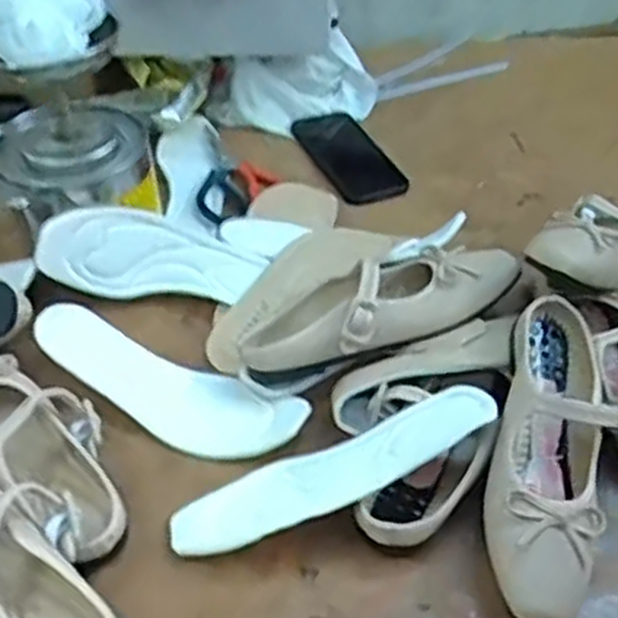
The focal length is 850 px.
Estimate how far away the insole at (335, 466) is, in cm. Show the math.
Edge pixels: (169, 543), (498, 405)
Real span ≈ 25.3 cm
Apparent span = sqrt((498 - 169)^2 + (543 - 405)^2) = 357 px
Depth = focal length * real span / apparent span = 850 * 25.3 / 357 = 60.2 cm
